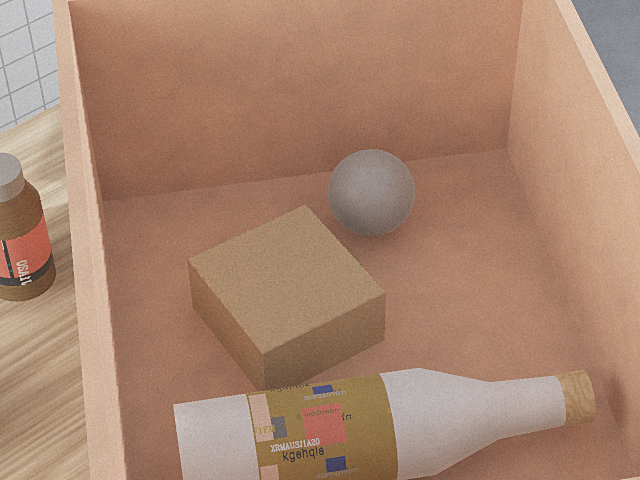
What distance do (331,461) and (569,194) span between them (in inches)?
8.99

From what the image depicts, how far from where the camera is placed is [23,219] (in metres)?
0.853

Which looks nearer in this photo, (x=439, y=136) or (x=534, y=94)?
(x=534, y=94)

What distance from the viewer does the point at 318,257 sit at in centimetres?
85.5

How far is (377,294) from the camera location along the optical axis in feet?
2.735

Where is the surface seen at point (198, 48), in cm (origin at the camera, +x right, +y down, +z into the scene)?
(-7.5, -11.9, 87.7)

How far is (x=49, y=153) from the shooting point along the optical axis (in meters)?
0.993

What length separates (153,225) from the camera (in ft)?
3.081

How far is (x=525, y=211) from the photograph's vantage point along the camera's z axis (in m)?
0.944

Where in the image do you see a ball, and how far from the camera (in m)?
[371, 192], 0.890 m

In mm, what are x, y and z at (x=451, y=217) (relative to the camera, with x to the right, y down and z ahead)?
(88, -15, 941)

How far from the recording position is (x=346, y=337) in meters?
0.842

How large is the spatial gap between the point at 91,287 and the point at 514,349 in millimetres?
297

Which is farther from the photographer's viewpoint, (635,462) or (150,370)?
(150,370)

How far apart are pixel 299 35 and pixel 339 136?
0.305ft

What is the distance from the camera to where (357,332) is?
84.6 centimetres

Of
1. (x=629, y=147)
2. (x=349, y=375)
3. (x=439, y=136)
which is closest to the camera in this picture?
(x=629, y=147)

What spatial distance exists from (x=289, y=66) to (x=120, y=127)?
11.6 centimetres

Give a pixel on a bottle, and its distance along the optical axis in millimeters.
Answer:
(370, 425), 756 millimeters
